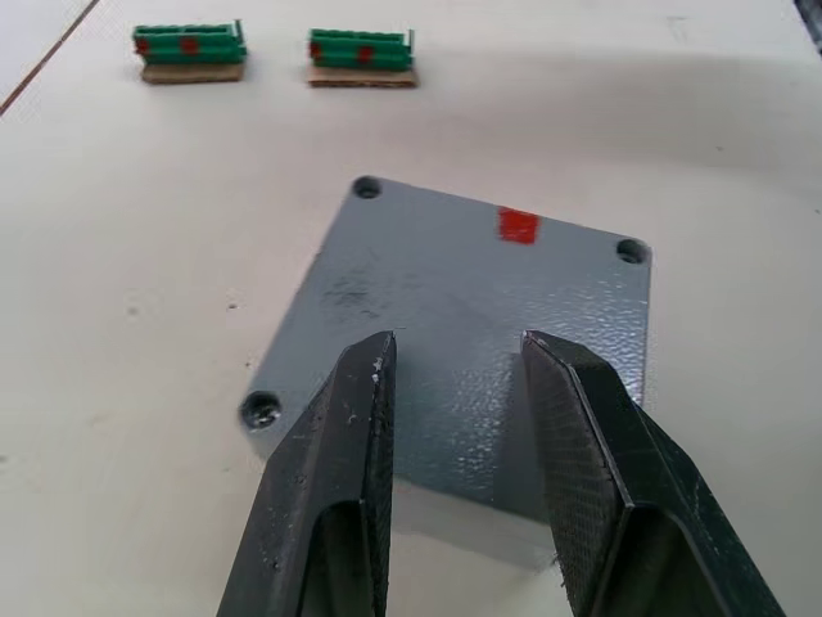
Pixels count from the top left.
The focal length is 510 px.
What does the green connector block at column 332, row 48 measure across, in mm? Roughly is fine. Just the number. 16
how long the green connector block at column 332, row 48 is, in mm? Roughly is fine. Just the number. 45
